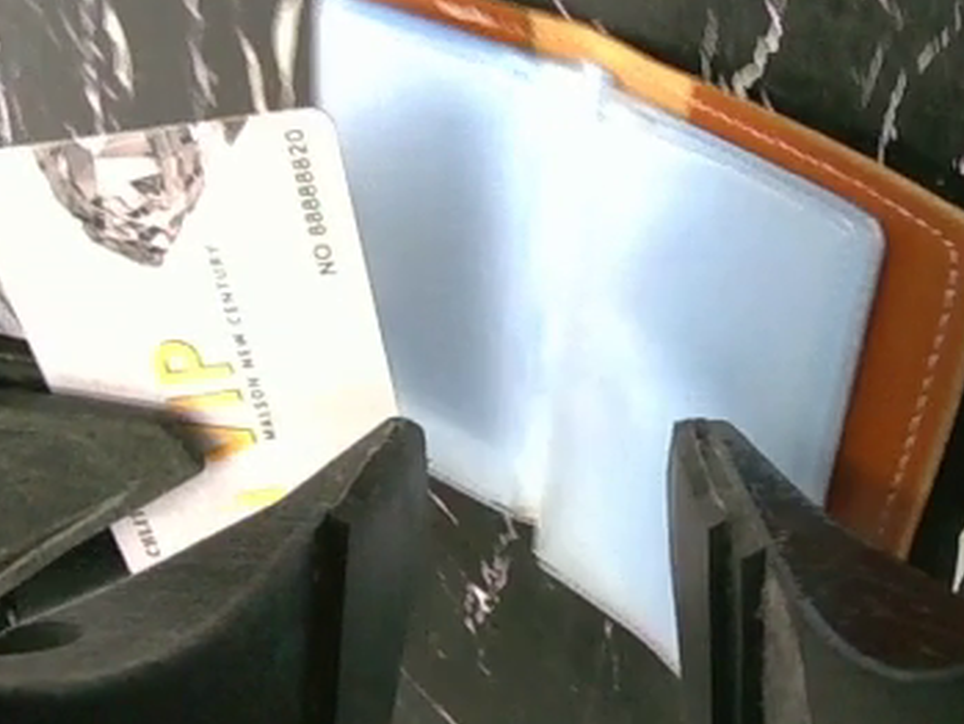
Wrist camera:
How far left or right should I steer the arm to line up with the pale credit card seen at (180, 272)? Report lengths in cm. Left: 5.6 centimetres.
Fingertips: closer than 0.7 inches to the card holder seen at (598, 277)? No.
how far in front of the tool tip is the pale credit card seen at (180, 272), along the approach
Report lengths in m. About 0.029 metres.
